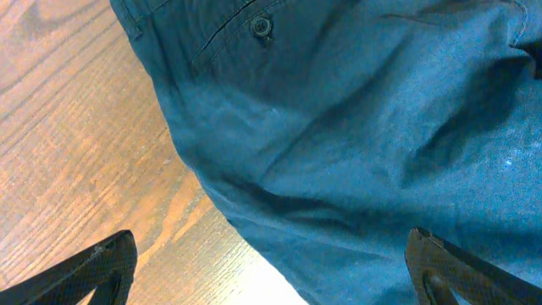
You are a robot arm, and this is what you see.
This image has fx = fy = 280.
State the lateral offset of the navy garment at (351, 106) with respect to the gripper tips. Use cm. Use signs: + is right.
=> +5.4
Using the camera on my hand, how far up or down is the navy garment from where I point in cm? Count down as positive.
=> -2.3
